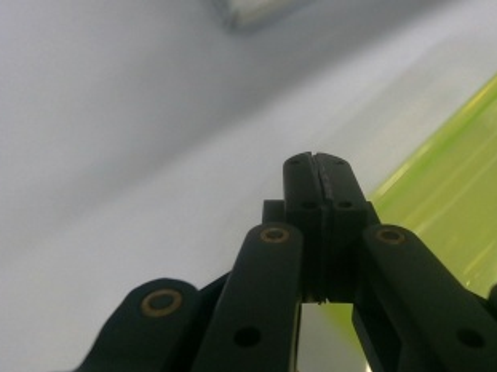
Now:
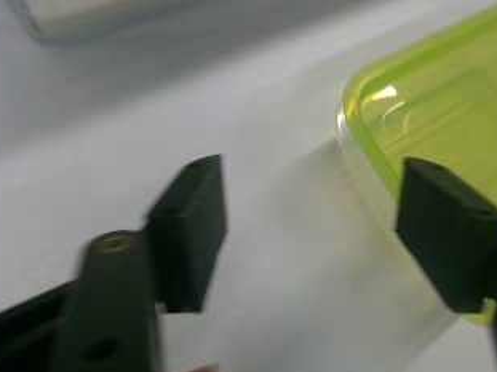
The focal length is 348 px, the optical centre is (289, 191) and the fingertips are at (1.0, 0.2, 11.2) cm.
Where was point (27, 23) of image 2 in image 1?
[225, 16]
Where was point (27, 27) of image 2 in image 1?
[223, 19]
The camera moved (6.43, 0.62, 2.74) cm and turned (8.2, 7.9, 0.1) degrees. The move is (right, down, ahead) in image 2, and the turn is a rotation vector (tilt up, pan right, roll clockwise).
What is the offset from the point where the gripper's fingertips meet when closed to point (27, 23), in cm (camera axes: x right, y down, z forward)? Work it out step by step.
Match in image 1: (225, 16)
Lens distortion: small
Without the rotation = (225, 16) rotated by (-8.2, -7.9, -0.1) degrees = (179, 70)
Shift in x = 179 − 27 = 152 px
Pixels from centre = 179 − 289 = -110 px
Depth = (focal length × move right − pixels from centre × move ahead) ÷ shift = (348 × 6.43 − (-110) × 2.74) ÷ 152 = (2237.64 − (-301.4)) ÷ 152 = 2539.04 ÷ 152 = 16.7 cm
Right of the camera ≈ -12.7 cm
Down from the camera ≈ -8.2 cm
Offset = (right, down, depth) − fingertips = (-12.7, -8.2, 16.7) − (1.0, 0.2, 11.2) = (-13.7, -8.4, 5.5) cm
Between the fingers? no
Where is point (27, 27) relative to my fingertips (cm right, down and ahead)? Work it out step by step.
Match in image 1: (223, 19)
Lens distortion: small
Without the rotation = (223, 19) rotated by (-8.2, -7.9, -0.1) degrees = (177, 73)
Shift in x = 177 − 27 = 150 px
Pixels from centre = 177 − 289 = -112 px
Depth = (focal length × move right − pixels from centre × move ahead) ÷ shift = (348 × 6.43 − (-112) × 2.74) ÷ 150 = (2237.64 − (-306.88)) ÷ 150 = 2544.52 ÷ 150 = 17.0 cm
Right of the camera = (x − centre x) × depth ÷ focal length = (27 − 289) × 17.0 ÷ 348 = -12.8 cm
Down from the camera = (y − centre y) × depth ÷ focal length = (27 − 191) × 17.0 ÷ 348 = -8.0 cm
Offset = (right, down, depth) − fingertips = (-12.8, -8.0, 17.0) − (1.0, 0.2, 11.2) = (-13.8, -8.2, 5.8) cm
Between the fingers? no
